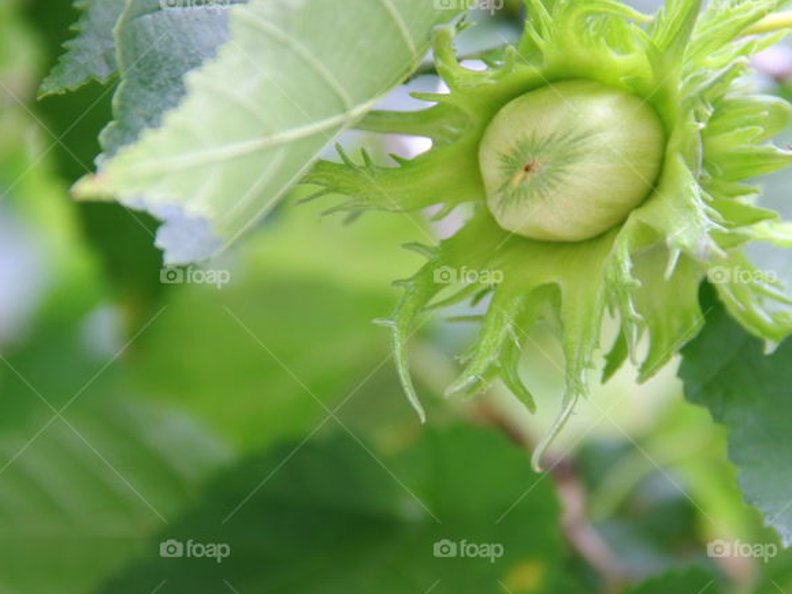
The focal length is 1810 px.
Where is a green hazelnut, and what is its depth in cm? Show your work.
Location: (569, 160)
Opposite edges: (486, 189), (662, 127)
Apparent size = sqrt((662 - 486)**2 + (189 - 127)**2) = 187 px
Actual size ~ 1.8 cm
Distance from the camera = focal length * actual size / apparent size = 1810 * 1.8 / 187 = 17.4 cm
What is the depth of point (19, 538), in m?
0.25
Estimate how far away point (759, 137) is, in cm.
17.0
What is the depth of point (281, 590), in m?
0.23
